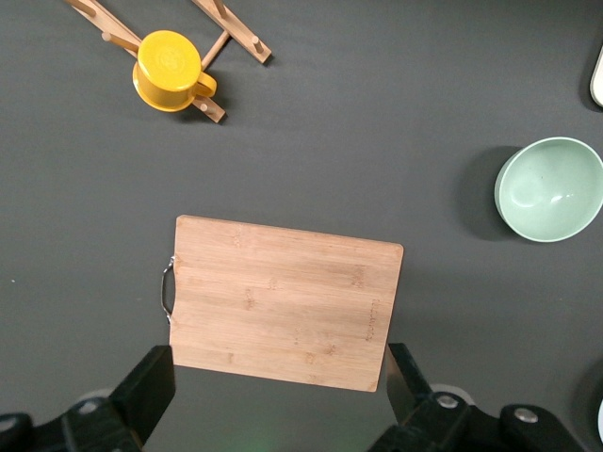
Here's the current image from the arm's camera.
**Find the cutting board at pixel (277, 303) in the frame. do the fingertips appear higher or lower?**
lower

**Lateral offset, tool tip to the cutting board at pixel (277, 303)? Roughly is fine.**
left 3 centimeters

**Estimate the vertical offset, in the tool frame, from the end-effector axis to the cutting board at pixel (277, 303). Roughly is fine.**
down 8 centimeters

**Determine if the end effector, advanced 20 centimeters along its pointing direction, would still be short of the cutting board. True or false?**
true

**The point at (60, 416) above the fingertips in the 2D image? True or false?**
false

